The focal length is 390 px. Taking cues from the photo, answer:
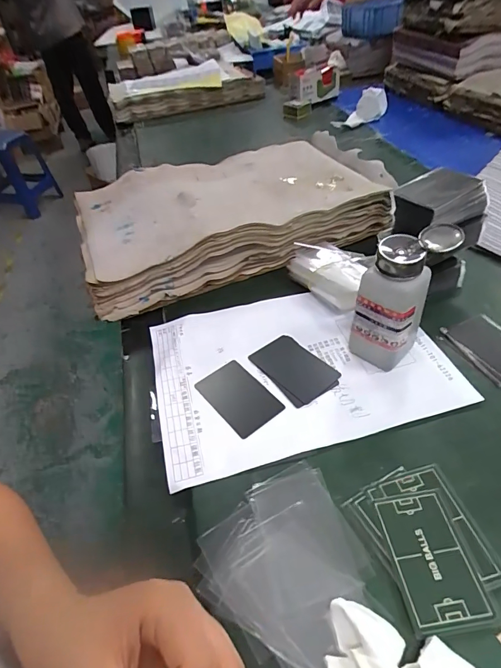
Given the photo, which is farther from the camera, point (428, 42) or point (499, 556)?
point (428, 42)

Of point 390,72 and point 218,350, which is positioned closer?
point 218,350

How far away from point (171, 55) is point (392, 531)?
63.77 inches

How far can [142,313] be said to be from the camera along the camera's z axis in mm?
498

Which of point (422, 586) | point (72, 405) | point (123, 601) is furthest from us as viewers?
point (72, 405)

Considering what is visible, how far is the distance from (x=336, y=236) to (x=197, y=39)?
1.35 metres

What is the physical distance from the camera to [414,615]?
0.25 meters

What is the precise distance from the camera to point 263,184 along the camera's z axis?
59.6 centimetres

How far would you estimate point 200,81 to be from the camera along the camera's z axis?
1184mm

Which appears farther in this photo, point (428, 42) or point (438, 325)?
point (428, 42)

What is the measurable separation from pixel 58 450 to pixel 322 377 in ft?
3.77

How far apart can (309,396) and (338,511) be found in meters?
0.11

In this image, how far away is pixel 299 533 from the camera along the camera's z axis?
0.972 ft

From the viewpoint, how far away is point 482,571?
0.881 feet

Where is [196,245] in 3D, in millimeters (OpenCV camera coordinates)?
(-66, -107, 475)

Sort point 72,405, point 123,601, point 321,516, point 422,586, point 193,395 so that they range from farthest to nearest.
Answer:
point 72,405 > point 193,395 > point 321,516 > point 422,586 > point 123,601

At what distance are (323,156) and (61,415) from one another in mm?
1179

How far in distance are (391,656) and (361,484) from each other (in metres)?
0.11

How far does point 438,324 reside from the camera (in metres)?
0.44

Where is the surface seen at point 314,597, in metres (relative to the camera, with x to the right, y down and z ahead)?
(0.043, 0.178, 0.267)

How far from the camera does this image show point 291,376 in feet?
1.34

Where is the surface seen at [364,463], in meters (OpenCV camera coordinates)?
(0.096, 0.110, 0.333)

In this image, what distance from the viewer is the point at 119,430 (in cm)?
129.3
